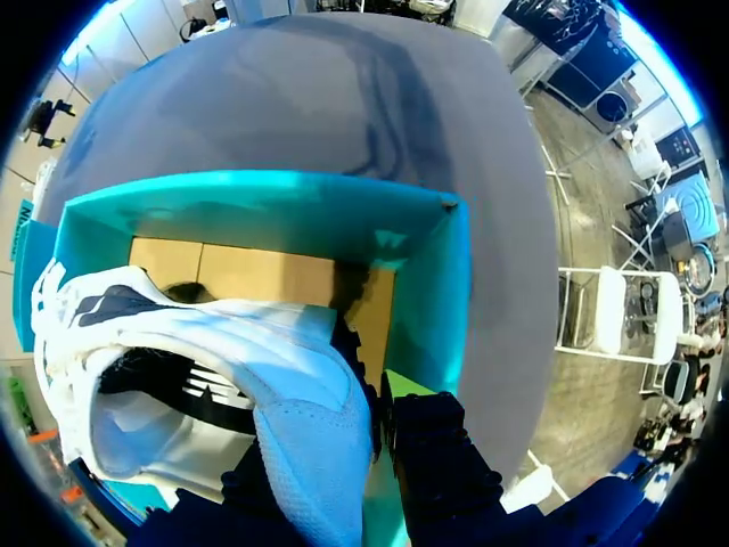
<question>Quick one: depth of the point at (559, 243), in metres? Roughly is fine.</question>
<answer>About 1.11 metres.</answer>
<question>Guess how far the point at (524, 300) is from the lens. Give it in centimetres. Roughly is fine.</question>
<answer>About 25 centimetres.</answer>
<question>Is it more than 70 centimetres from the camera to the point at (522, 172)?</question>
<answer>No.</answer>
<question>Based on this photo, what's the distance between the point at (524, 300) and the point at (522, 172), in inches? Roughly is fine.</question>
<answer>About 7 inches.</answer>
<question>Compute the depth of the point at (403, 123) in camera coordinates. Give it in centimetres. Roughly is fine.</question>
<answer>About 26 centimetres.</answer>
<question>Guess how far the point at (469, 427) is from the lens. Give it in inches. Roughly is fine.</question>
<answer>About 9 inches.</answer>
